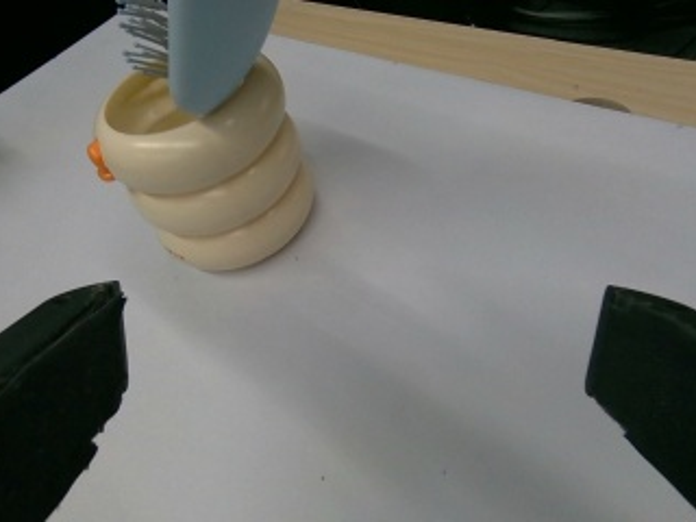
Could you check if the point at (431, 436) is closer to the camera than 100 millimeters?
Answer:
nope
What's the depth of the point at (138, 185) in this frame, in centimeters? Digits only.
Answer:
22.3
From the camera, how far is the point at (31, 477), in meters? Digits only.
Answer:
0.058
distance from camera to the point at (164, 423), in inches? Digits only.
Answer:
9.1
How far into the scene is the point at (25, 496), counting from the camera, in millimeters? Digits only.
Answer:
57
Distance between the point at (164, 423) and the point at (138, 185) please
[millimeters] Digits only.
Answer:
119
